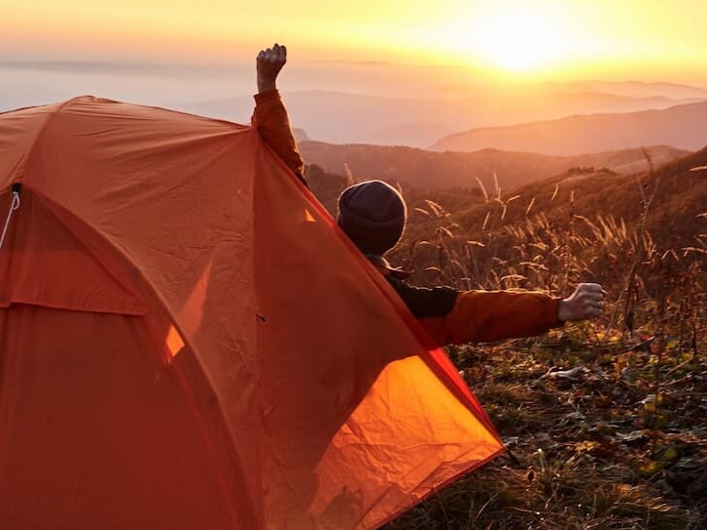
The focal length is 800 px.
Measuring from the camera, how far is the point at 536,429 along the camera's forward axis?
4.86 m

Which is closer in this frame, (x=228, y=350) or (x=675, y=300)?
(x=228, y=350)

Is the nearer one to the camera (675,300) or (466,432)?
(466,432)

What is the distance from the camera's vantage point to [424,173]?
55.7 m

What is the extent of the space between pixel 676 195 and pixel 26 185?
22698 millimetres

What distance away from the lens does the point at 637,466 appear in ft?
14.1

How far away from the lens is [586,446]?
4.54m

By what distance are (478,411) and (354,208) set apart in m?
1.25

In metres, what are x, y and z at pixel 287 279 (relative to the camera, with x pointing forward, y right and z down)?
(3.81, -0.32, 0.07)

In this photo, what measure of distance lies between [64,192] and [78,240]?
0.85ft

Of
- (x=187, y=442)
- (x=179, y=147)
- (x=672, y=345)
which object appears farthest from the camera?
(x=672, y=345)

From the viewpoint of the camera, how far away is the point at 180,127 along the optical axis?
4.00 m

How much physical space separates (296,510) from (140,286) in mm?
1124

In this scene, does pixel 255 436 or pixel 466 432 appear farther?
pixel 466 432

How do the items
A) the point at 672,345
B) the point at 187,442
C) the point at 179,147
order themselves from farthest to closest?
the point at 672,345 > the point at 179,147 > the point at 187,442

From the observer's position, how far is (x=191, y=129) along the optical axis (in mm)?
4002

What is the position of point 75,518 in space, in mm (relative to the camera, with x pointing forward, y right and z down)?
(3038, -1082, 991)

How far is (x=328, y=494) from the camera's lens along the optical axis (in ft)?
11.3

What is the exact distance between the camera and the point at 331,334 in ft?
12.7

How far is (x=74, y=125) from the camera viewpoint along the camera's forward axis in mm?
3753

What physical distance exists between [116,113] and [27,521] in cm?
205

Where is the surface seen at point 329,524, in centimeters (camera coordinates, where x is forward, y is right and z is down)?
(336, -11, 107)

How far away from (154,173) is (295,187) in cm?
75
